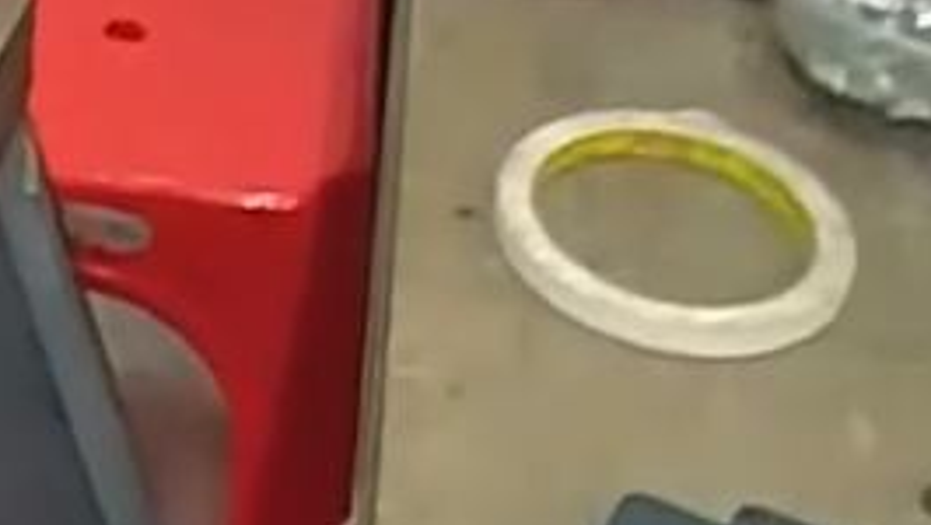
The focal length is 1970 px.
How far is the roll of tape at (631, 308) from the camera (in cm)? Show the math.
Opposite edges: (495, 234), (855, 234)
True span: about 10.1 cm
Span in the image = 855 - 495 = 360 px
Distance = focal length * true span / span in the image = 1970 * 10.1 / 360 = 55.3 cm
